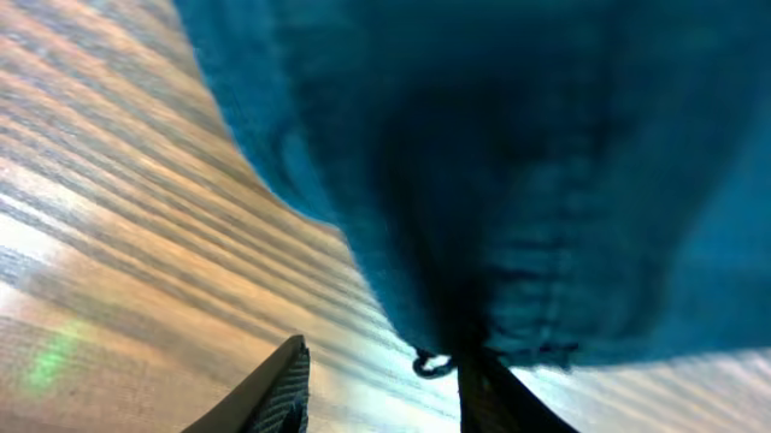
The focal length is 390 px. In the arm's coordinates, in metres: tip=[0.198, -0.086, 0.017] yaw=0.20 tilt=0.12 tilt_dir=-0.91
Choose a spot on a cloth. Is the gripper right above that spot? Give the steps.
Cloth: at (523, 140)
Going straight down, the gripper lands at: (377, 269)
Gap right in the picture: about 0.040 m
Gap up in the picture: about 0.041 m
Picture right, in the arm's axes = (cos(yaw), sin(yaw)) = (cos(0.20), sin(0.20)) = (0.980, 0.199)
Picture up, in the arm's axes = (-sin(yaw), cos(yaw)) = (-0.199, 0.980)
Move = gap right * picture right + gap up * picture up = 0.040 * (0.980, 0.199) + 0.041 * (-0.199, 0.980) = (0.031, 0.048) m
New position = tip + move = (0.198, -0.086) + (0.031, 0.048) = (0.229, -0.038) m
Length of the move = sqrt(0.031^2 + 0.048^2) = 0.057 m
Lined up (within 0.02 m)? 0.057 >= 0.02, so no
